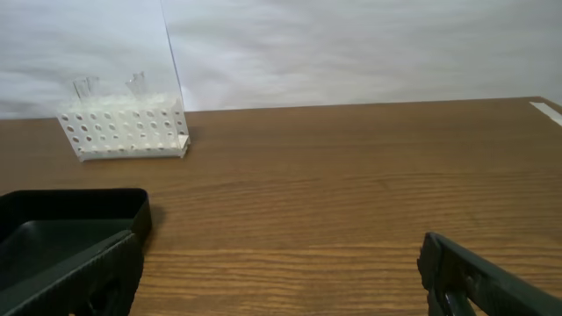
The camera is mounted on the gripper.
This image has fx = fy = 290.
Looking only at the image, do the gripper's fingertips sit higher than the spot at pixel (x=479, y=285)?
yes
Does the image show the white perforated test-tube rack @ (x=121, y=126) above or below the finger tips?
above
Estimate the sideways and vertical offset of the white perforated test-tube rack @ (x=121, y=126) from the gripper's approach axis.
25 centimetres to the left, 9 centimetres down
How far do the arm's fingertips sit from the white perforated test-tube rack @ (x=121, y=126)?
43 centimetres
